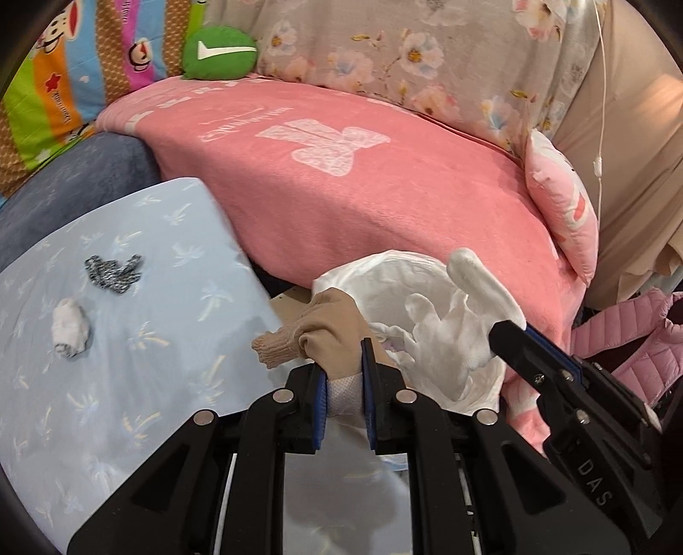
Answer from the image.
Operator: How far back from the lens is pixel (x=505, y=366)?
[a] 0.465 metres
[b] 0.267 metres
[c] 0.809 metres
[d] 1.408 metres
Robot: b
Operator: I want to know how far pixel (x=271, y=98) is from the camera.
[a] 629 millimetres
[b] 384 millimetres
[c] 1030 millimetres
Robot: a
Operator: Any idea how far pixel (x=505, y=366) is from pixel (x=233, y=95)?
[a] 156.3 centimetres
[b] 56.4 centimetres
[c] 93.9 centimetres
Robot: c
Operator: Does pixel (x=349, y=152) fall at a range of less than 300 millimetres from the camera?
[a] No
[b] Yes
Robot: a
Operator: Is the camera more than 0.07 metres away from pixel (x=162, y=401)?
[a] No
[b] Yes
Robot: b
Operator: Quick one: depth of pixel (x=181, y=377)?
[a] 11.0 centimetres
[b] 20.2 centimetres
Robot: b
